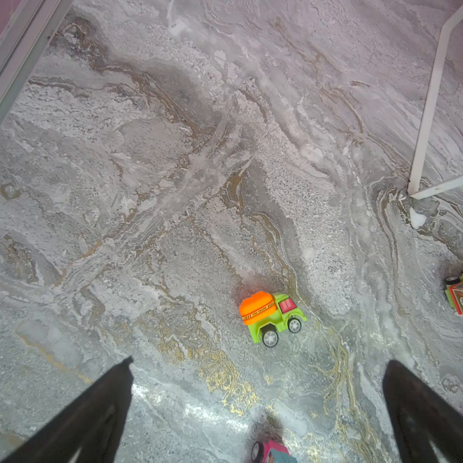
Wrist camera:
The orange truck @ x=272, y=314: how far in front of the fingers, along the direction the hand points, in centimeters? Roughly 9.7 cm ahead of the tips.
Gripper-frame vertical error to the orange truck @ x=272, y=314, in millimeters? Move 67 mm down.
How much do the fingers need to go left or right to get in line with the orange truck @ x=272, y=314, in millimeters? Approximately 12 mm to the right.
